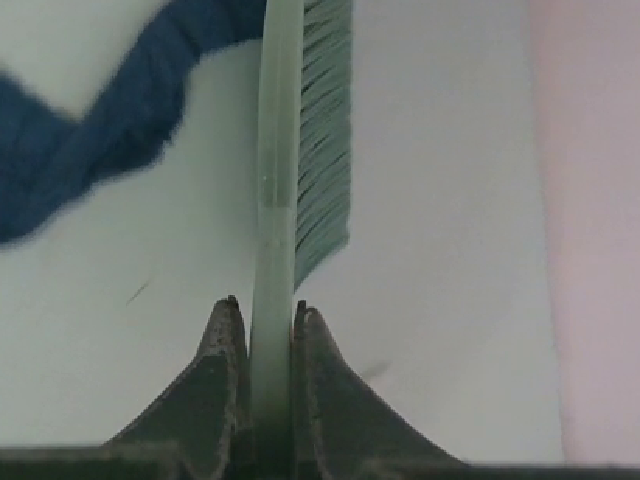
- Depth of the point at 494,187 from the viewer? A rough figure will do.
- 0.37 m.
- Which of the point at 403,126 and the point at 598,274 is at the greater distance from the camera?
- The point at 598,274.
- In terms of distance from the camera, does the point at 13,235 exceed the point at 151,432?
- Yes.
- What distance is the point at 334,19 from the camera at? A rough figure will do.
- 0.24 m.
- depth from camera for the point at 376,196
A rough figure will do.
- 0.30 m.
